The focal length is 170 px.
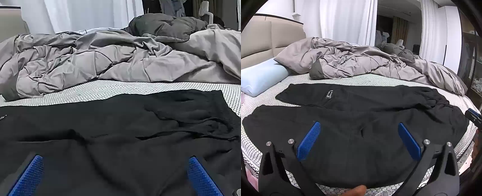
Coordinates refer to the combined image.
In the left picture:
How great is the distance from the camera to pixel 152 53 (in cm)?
72.5

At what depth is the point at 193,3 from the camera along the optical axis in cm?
326.6

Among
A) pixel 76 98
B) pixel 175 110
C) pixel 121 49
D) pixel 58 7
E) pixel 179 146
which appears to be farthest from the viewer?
pixel 58 7

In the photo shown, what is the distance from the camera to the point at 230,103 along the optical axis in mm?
425

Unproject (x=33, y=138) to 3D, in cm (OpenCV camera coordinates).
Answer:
(-18.4, 8.4, 32.8)

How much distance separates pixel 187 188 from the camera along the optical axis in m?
0.180

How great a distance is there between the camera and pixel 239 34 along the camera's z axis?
0.523m

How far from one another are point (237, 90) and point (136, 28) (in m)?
0.621

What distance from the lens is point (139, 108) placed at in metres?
0.432

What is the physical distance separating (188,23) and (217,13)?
11.141ft

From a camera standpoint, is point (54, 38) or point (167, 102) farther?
point (54, 38)

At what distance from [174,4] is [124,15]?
2.128 metres

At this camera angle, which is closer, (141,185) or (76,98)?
(141,185)

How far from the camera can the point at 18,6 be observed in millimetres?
1758

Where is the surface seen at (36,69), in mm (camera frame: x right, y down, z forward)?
(-427, -151, 818)

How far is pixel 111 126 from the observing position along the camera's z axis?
1.199 feet

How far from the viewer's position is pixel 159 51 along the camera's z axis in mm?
710

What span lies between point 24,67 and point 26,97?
8.54 inches

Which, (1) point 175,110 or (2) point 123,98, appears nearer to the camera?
(1) point 175,110

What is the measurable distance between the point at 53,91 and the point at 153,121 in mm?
539

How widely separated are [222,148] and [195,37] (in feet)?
1.812

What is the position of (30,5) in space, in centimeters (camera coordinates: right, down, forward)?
(-112.9, -120.3, 177.4)

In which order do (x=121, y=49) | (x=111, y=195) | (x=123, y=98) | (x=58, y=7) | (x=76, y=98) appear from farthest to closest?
1. (x=58, y=7)
2. (x=121, y=49)
3. (x=76, y=98)
4. (x=123, y=98)
5. (x=111, y=195)
